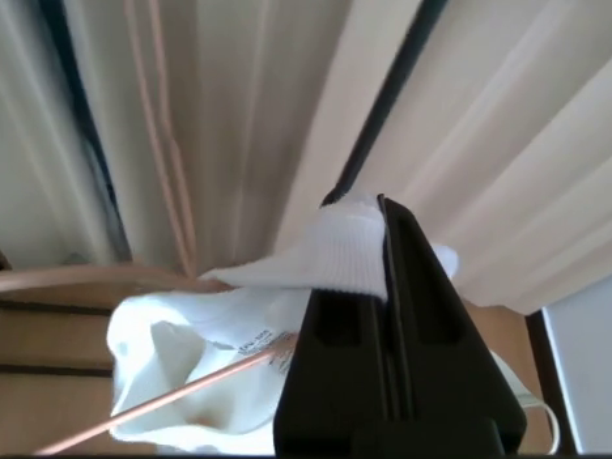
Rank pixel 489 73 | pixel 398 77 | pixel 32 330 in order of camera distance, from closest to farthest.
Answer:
pixel 398 77, pixel 489 73, pixel 32 330

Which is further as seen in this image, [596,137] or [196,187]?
[196,187]

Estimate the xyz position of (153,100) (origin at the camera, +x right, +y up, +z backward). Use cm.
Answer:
(-25.4, 21.7, -72.4)

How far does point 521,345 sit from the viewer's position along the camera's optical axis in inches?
55.46

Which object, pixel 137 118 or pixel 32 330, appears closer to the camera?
pixel 137 118

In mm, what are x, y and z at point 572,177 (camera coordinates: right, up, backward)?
(512, 101, -766)

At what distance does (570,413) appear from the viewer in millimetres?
1192

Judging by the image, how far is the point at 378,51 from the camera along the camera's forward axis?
55.4 centimetres

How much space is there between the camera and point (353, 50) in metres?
0.565

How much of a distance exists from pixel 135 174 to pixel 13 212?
0.298 m

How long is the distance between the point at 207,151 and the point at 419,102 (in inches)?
16.25

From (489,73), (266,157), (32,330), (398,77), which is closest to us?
(398,77)

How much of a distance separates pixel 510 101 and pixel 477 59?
0.101 m

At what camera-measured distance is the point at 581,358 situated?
1.188 m

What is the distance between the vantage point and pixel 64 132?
0.749 m

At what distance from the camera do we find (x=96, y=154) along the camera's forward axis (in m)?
0.852

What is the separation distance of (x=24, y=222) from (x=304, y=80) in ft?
2.502

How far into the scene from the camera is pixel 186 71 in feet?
2.171

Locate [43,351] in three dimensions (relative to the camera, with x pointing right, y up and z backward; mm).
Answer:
(-654, -305, -1094)

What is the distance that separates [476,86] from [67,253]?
1060 millimetres

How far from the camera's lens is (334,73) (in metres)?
0.608

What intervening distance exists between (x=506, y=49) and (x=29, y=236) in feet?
3.570

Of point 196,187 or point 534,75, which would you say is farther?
point 196,187
